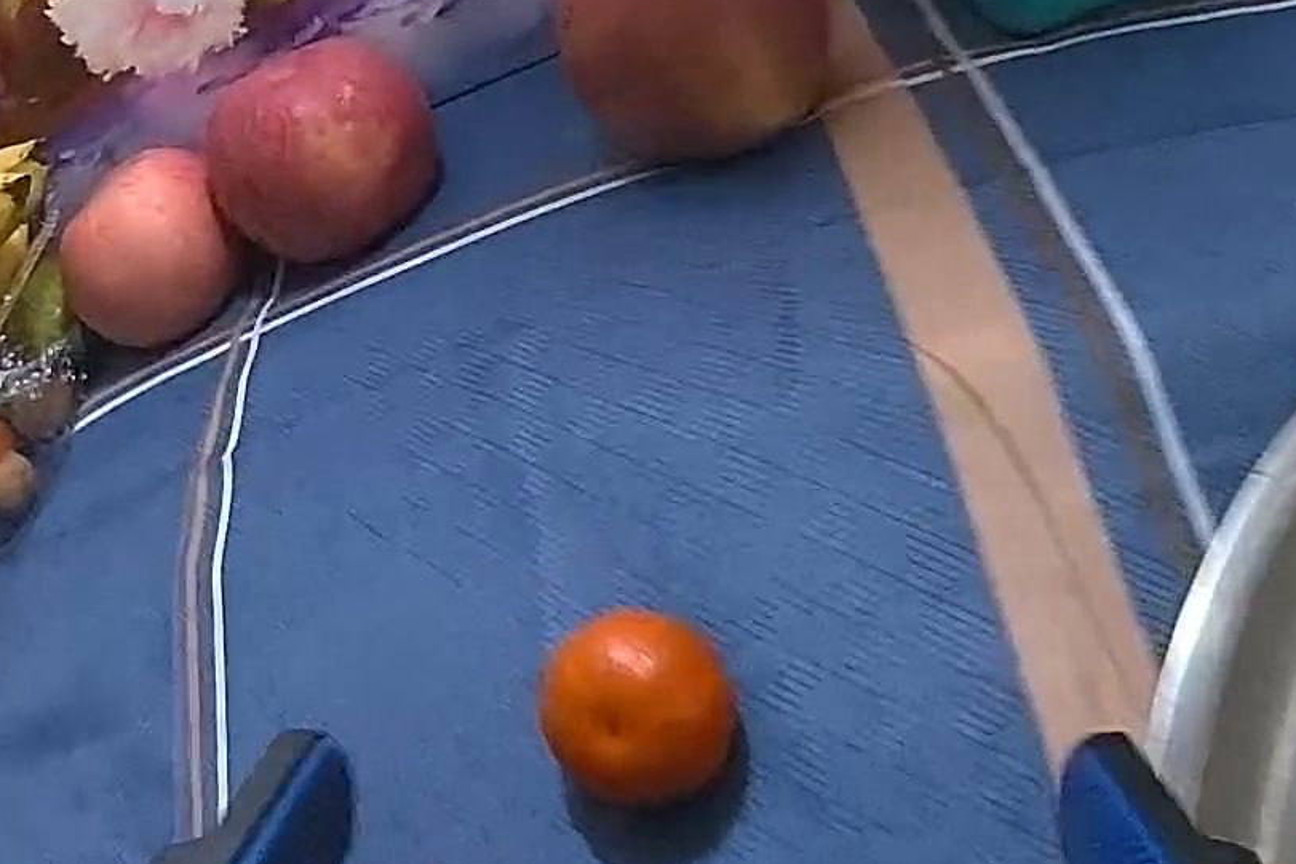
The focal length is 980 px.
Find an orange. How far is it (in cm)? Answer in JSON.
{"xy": [635, 687], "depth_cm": 16.9}
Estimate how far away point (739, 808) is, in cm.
18.0
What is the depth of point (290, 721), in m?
0.222
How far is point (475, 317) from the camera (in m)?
0.267
